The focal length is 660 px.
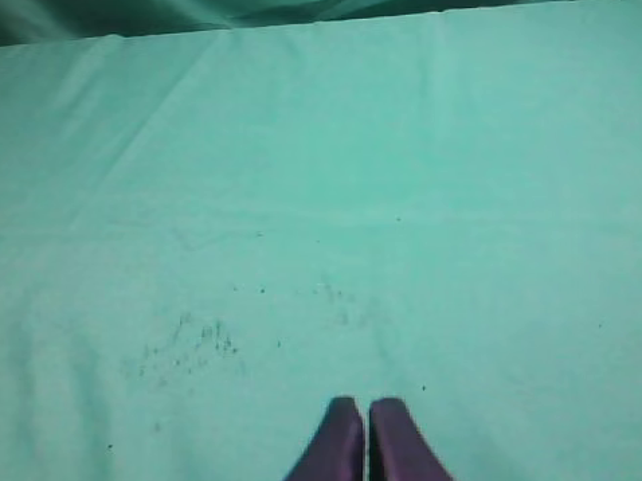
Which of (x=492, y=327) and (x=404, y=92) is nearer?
(x=492, y=327)

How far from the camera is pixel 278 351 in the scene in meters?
0.318

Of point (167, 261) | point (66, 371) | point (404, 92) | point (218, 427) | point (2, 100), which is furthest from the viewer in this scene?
point (2, 100)

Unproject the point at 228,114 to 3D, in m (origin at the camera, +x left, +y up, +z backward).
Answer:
(0.074, 0.101, -0.540)

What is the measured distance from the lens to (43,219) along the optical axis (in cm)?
45.6

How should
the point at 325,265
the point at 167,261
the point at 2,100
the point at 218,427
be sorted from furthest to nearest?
1. the point at 2,100
2. the point at 167,261
3. the point at 325,265
4. the point at 218,427

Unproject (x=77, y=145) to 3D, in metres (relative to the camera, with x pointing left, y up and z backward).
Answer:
(0.191, 0.075, -0.538)

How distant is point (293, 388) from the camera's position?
11.74 inches

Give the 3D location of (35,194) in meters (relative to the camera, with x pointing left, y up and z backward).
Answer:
(0.202, 0.033, -0.487)

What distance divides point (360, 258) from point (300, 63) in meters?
0.292

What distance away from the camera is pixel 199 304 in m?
0.357

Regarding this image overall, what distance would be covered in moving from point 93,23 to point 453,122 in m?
0.497

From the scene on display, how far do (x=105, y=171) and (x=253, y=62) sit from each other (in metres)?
0.193

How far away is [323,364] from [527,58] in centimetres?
34.8

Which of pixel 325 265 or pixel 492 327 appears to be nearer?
pixel 492 327

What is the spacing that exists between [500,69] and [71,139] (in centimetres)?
35.0

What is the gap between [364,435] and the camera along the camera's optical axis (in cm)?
10.0

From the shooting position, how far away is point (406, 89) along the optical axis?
52.5 centimetres

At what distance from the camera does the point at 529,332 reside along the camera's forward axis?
0.983ft

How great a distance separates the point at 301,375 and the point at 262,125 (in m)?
0.262

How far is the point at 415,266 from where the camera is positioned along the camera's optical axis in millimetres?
351

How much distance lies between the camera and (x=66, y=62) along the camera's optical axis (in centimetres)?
70.1

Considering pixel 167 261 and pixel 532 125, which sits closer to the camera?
pixel 167 261
